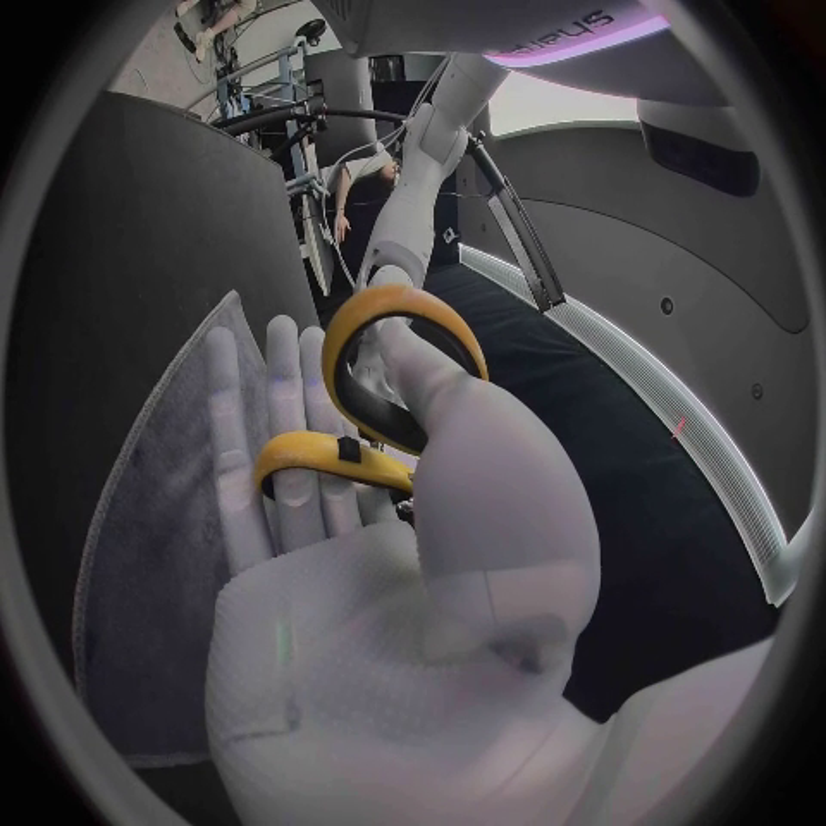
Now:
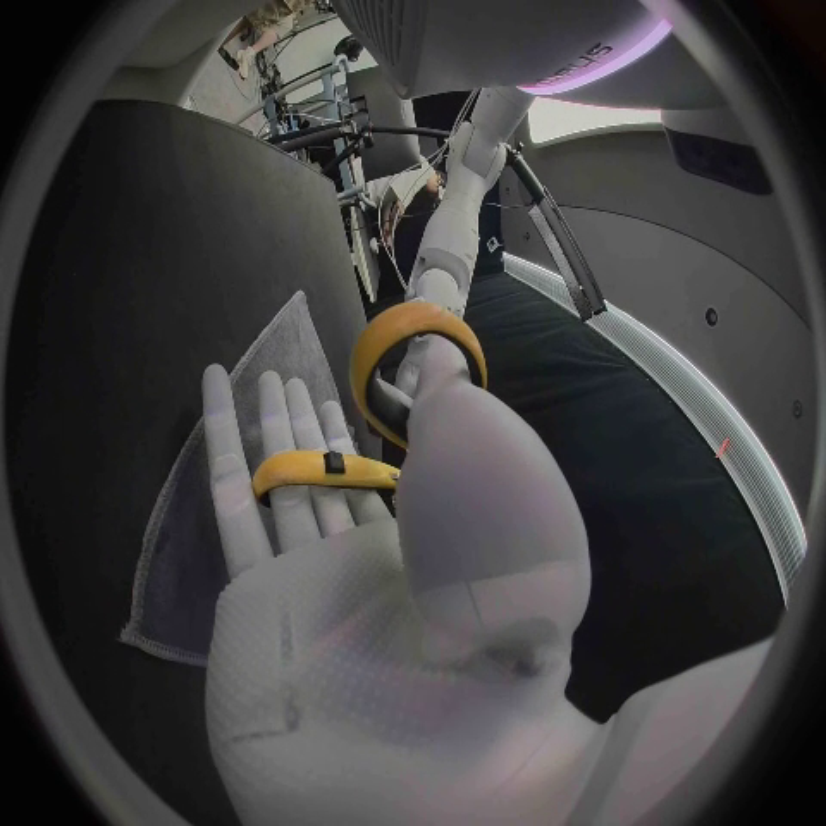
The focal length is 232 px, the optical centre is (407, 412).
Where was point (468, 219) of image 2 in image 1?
[425, 208]
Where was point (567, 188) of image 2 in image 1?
[526, 181]
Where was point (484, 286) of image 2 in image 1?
[439, 277]
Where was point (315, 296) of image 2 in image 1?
[254, 296]
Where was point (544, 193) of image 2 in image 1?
[504, 183]
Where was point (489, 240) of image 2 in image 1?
[445, 230]
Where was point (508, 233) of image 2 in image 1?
[465, 224]
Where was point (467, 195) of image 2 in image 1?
[423, 182]
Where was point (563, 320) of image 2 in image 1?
[520, 311]
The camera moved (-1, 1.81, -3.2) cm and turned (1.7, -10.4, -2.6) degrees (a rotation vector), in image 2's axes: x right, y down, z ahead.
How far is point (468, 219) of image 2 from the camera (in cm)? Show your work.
In image 1: (425, 208)
Lens distortion: too large to triangulate
Estimated depth ≈ 36.7 cm
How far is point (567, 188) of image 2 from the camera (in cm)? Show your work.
In image 1: (526, 181)
Lens distortion: too large to triangulate
Estimated depth ≈ 121.7 cm
